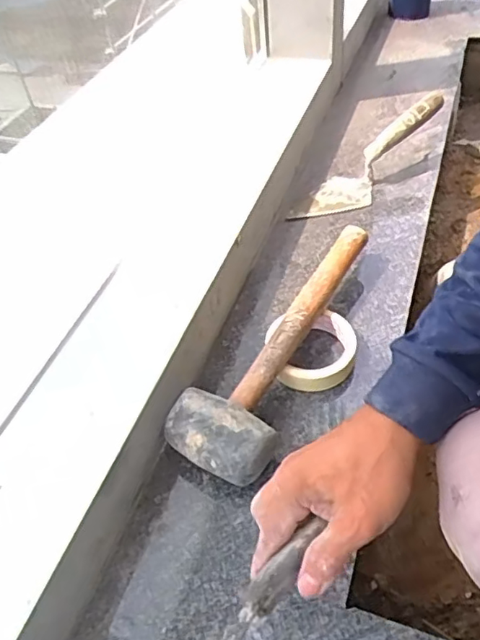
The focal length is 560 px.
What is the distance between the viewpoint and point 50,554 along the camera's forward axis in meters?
0.43

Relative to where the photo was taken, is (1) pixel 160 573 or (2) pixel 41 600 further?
(1) pixel 160 573

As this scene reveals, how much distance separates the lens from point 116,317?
0.60m

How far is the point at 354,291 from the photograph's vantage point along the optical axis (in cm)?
66.7

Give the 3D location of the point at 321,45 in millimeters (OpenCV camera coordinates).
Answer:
(143, -482, 956)

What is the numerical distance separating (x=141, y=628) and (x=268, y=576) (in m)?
0.15

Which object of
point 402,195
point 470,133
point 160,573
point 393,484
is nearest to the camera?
point 393,484

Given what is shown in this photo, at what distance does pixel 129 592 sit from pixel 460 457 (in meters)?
0.29

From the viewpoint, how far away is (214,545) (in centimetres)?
48.6

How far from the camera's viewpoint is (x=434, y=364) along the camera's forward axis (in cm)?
34.4

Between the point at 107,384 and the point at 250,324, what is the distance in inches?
7.15

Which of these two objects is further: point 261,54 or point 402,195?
point 261,54

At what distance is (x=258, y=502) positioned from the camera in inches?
16.09

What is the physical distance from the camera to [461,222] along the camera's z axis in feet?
2.86

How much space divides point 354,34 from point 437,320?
87.7 centimetres

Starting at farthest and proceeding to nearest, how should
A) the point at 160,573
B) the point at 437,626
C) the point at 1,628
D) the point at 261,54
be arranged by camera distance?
the point at 261,54
the point at 437,626
the point at 160,573
the point at 1,628

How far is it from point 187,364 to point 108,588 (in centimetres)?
20.8

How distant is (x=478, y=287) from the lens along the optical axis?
0.35 metres

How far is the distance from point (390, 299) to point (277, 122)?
56.6 centimetres

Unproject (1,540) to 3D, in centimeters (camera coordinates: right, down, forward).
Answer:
(-18.1, 16.7, 43.4)

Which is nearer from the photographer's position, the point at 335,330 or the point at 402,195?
the point at 335,330

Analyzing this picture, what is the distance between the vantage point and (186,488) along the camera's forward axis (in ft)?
1.71

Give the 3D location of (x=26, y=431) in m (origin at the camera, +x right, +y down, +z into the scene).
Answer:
(-0.188, 0.098, 0.497)
